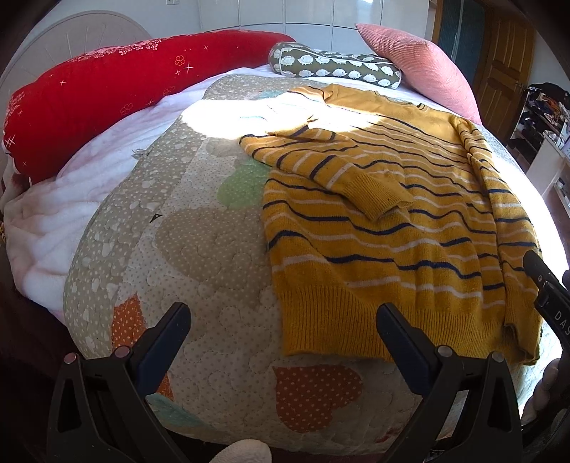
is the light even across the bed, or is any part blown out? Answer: It's uneven, with a bright overexposed patch near the far end of the bed.
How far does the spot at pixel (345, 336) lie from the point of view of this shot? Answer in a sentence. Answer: As far as I can tell, the spot at pixel (345, 336) is 123 mm from the camera.
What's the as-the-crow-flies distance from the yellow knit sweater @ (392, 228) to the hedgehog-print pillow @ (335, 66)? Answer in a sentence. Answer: The distance of the yellow knit sweater @ (392, 228) from the hedgehog-print pillow @ (335, 66) is about 574 mm.
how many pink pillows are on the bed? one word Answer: One
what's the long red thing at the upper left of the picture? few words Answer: a red bolster pillow
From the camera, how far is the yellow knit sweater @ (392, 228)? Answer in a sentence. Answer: Seen from the camera, the yellow knit sweater @ (392, 228) lies at a depth of 178 mm.
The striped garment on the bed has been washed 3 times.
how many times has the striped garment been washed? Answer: It has been washed 3 times.
